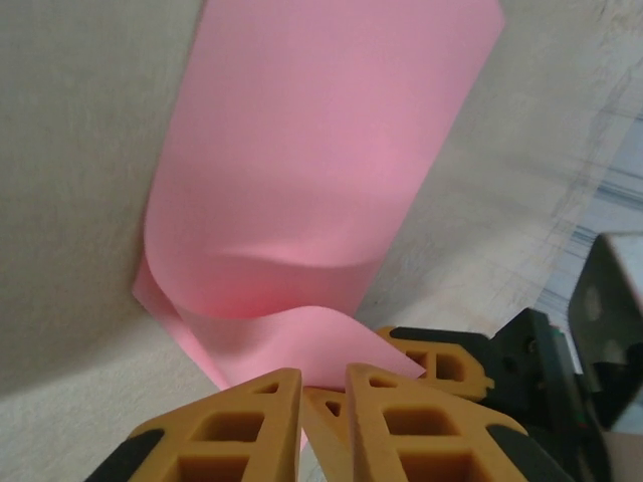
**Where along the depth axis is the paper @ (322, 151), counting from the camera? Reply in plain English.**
Looking through the camera, the paper @ (322, 151) is about 10.9 cm away.

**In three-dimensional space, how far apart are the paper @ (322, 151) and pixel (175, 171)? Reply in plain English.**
The direct distance between the paper @ (322, 151) and pixel (175, 171) works out to 4.3 cm.

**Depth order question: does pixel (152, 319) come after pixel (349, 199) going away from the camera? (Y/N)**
N

